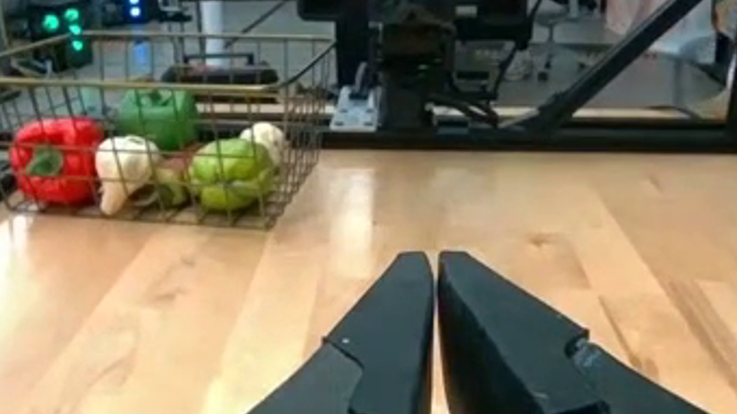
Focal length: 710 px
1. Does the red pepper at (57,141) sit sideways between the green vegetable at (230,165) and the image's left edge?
Yes.
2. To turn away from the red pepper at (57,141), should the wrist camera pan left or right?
Right.
